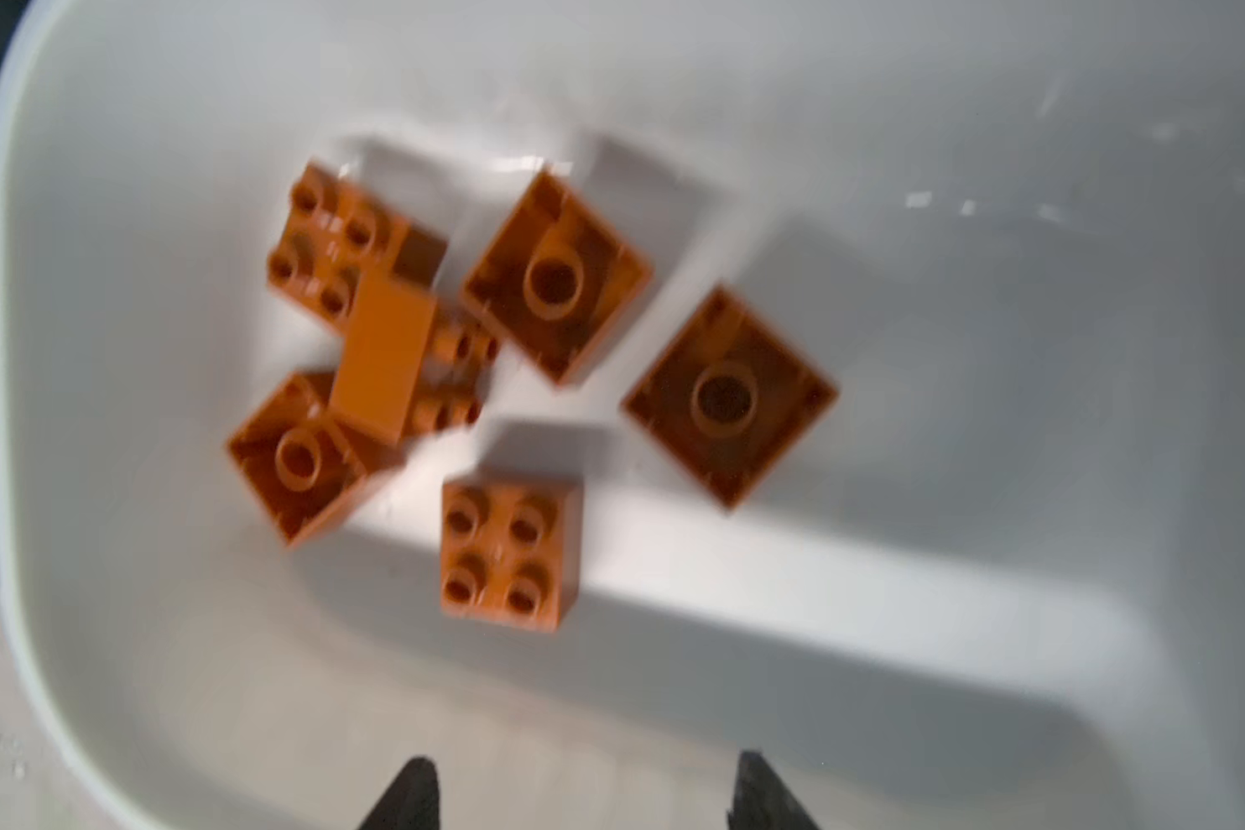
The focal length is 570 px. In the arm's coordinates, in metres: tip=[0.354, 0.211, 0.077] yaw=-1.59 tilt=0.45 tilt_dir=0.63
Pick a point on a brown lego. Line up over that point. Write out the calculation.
Brown lego: at (732, 394)
Going straight down, the gripper lands at: (634, 632)
Gap right in the image: about 0.024 m
Gap up in the image: about 0.060 m
Image right, in the arm's axes = (cos(yaw), sin(yaw)) = (cos(-1.59), sin(-1.59)) = (-0.019, -1.000)
Image up, in the arm's axes = (-sin(yaw), cos(yaw)) = (1.000, -0.019)
Move = gap right * image right + gap up * image up = 0.024 * (-0.019, -1.000) + 0.060 * (1.000, -0.019) = (0.060, -0.025) m
New position = tip + move = (0.354, 0.211) + (0.060, -0.025) = (0.414, 0.186) m
Distance to move = sqrt(0.060^2 + (-0.025)^2) = 0.065 m
Already lined up (within 0.02 m)? 0.065 >= 0.02, so no
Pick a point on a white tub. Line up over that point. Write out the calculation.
White tub: at (1007, 156)
Going straight down, the gripper lands at: (634, 632)
Gap right in the image: about 0.073 m
Gap up in the image: about 0.102 m
Image right, in the arm's axes = (cos(yaw), sin(yaw)) = (cos(-1.59), sin(-1.59)) = (-0.019, -1.000)
Image up, in the arm's axes = (-sin(yaw), cos(yaw)) = (1.000, -0.019)
Move = gap right * image right + gap up * image up = 0.073 * (-0.019, -1.000) + 0.102 * (1.000, -0.019) = (0.101, -0.075) m
New position = tip + move = (0.354, 0.211) + (0.101, -0.075) = (0.455, 0.136) m
Distance to move = sqrt(0.101^2 + (-0.075)^2) = 0.126 m
Already lined up (within 0.02 m)? 0.126 >= 0.02, so no
